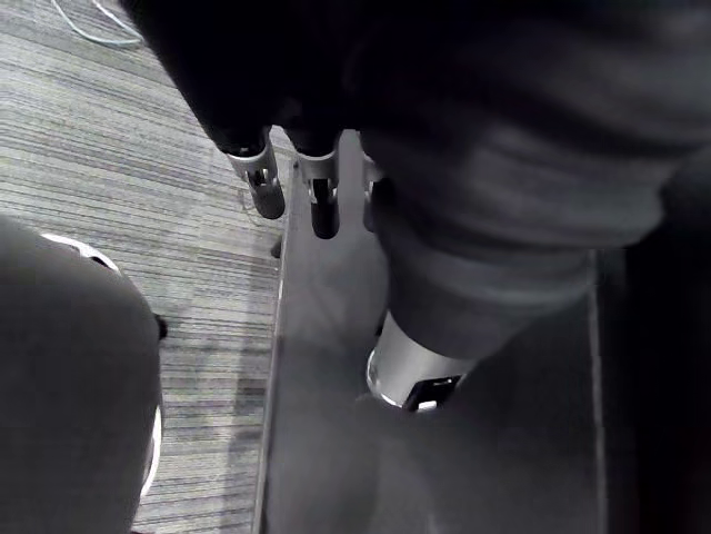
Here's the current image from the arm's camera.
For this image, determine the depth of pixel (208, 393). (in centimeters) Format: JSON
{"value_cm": 52.3}
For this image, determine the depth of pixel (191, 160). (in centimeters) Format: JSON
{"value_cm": 54.7}
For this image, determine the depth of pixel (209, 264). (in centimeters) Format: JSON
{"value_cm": 54.2}
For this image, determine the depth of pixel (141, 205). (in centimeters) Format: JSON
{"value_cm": 51.2}
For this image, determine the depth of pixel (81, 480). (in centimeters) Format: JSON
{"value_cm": 10.3}
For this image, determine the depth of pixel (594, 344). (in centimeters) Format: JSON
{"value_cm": 9.6}
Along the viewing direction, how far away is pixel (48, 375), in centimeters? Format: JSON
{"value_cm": 9.4}
